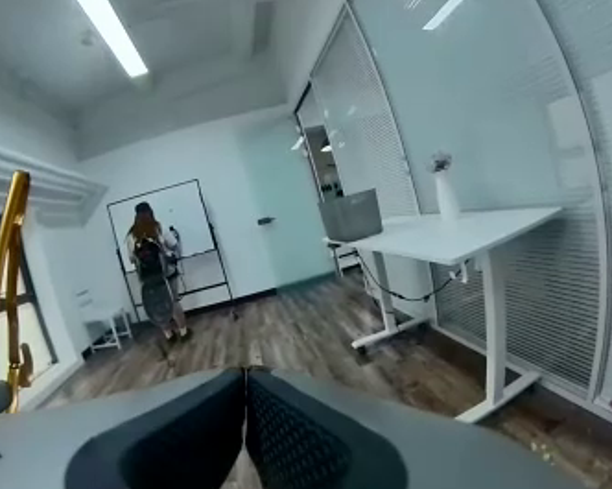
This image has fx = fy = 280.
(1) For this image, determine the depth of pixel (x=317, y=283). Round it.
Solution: It's about 373 cm away.
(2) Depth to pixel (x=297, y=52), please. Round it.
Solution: Looks like 277 cm.
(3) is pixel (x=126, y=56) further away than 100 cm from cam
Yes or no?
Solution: Yes
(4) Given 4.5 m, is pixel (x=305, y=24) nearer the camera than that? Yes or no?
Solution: Yes
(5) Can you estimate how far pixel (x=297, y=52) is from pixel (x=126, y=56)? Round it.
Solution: Just about 184 cm.
